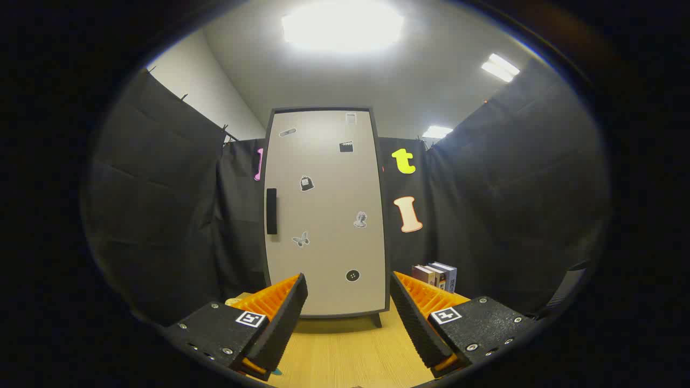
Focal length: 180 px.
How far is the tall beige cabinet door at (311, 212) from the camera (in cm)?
52.0
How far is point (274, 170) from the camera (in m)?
0.496
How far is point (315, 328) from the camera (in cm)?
48.0
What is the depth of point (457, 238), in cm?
115.1
